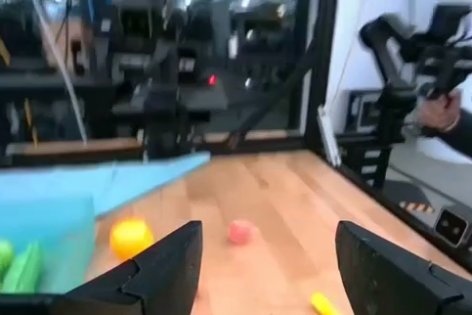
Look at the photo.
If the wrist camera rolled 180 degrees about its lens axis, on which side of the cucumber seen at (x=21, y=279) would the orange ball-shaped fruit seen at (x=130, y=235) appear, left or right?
left
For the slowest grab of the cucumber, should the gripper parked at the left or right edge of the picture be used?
right
